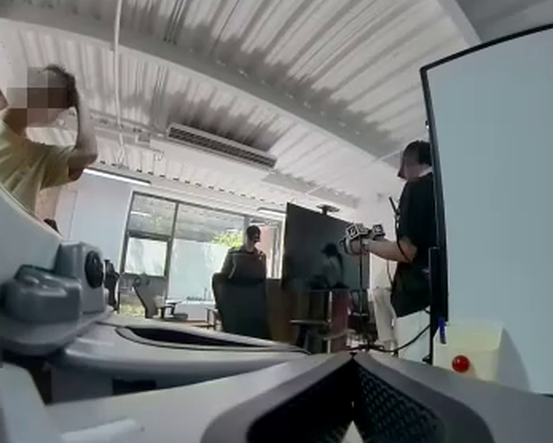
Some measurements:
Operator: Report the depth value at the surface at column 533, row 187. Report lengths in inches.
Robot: Roughly 11.8 in
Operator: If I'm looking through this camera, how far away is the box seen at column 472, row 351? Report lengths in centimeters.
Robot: Roughly 26.3 cm
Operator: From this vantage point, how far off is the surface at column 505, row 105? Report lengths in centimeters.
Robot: Roughly 36.8 cm
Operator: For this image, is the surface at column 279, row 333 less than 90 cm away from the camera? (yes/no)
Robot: No
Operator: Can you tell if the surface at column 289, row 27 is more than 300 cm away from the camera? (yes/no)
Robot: No
